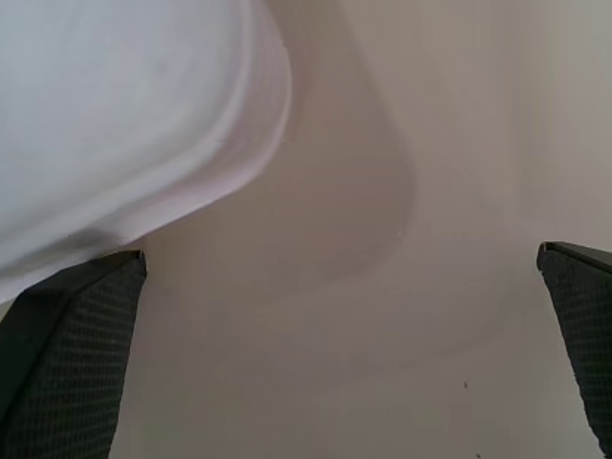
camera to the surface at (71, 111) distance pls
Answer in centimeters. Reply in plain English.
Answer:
The surface at (71, 111) appears at a camera distance of 8.8 cm.
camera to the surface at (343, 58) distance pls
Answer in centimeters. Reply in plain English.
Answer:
The surface at (343, 58) appears at a camera distance of 11.0 cm.
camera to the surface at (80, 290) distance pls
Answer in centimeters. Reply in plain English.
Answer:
The surface at (80, 290) appears at a camera distance of 7.4 cm.
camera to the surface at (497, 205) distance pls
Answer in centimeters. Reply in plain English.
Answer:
The surface at (497, 205) appears at a camera distance of 10.8 cm.
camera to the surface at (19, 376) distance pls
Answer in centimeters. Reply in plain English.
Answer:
The surface at (19, 376) appears at a camera distance of 6.1 cm.
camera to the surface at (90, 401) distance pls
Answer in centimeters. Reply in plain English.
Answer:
The surface at (90, 401) appears at a camera distance of 7.6 cm.
